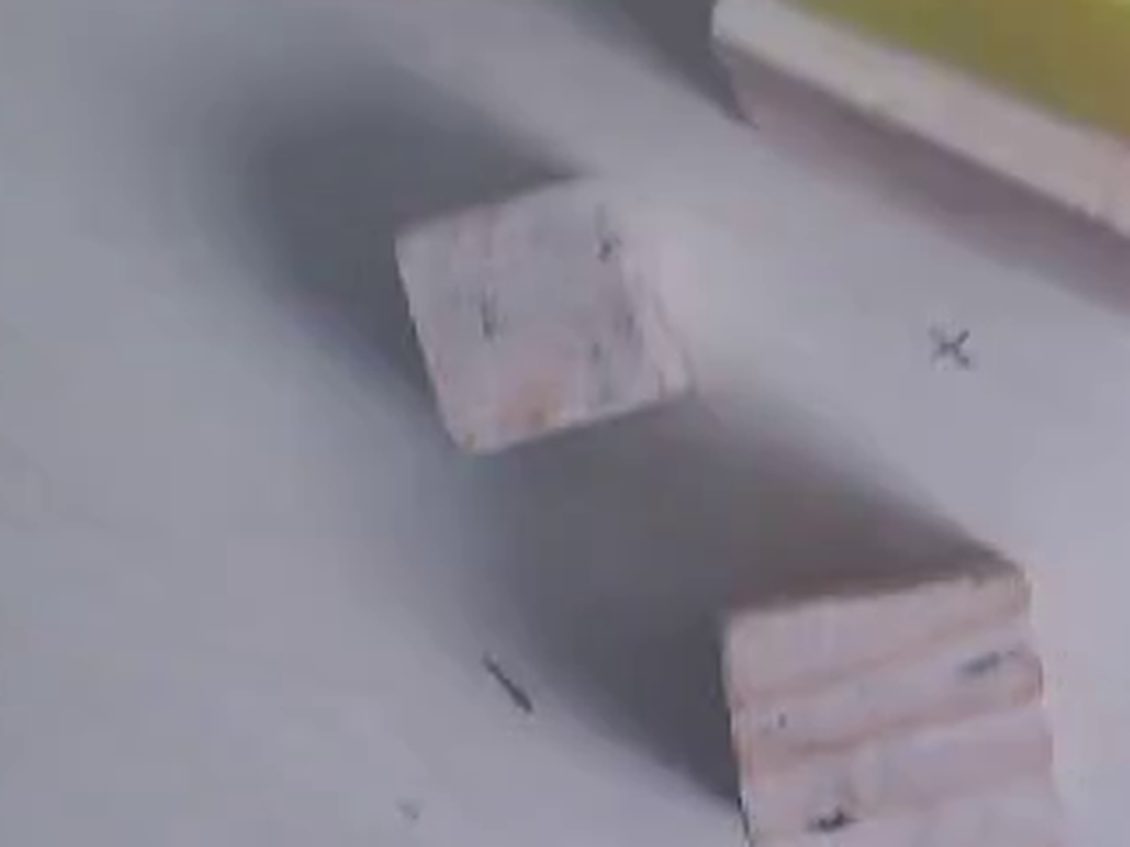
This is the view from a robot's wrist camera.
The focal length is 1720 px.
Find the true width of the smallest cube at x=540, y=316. About 4.0 centimetres.
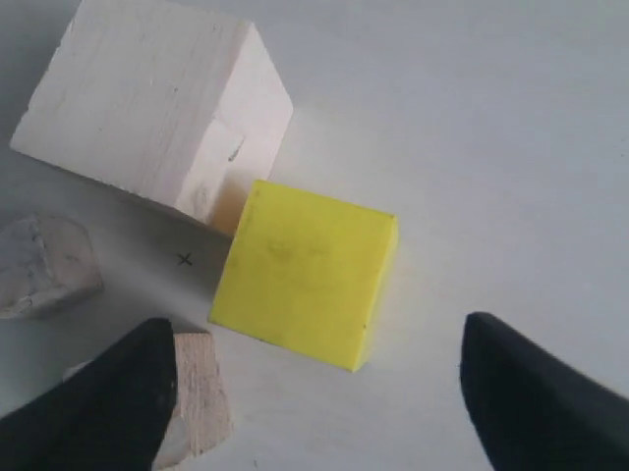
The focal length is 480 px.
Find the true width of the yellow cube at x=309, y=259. About 5.9 centimetres.
